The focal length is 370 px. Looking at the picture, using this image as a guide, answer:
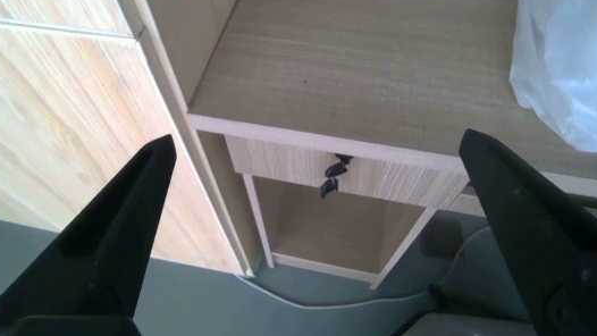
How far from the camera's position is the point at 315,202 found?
3.315ft

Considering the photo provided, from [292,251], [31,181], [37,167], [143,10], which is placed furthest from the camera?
[292,251]

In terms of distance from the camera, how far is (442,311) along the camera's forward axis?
995mm

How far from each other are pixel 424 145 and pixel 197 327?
84.1 cm

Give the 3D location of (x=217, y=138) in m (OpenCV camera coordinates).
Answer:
(-0.109, -0.040, 0.496)

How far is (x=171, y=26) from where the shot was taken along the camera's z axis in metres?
0.34

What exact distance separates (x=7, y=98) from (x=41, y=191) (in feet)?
1.08

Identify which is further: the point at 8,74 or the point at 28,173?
the point at 28,173

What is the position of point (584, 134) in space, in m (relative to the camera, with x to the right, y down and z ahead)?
(0.264, -0.031, 0.350)

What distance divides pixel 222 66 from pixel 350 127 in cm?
17.2

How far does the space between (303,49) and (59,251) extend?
16.25 inches

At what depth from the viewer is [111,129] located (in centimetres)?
43.3

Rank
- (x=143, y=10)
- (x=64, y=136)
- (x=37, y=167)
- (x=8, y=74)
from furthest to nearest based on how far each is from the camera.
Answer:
(x=37, y=167), (x=64, y=136), (x=8, y=74), (x=143, y=10)

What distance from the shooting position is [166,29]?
329mm

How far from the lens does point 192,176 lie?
1.664 feet

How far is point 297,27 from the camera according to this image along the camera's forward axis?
1.554ft

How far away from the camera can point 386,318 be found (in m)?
0.99

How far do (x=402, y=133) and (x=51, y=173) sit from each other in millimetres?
552

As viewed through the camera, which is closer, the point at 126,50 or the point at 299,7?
the point at 126,50

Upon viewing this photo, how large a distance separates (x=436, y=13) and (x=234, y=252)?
1.936 ft

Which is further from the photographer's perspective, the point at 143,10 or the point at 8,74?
the point at 8,74

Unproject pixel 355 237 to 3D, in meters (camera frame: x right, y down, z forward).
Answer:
(0.148, 0.181, 0.965)

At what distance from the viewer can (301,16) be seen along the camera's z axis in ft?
1.59
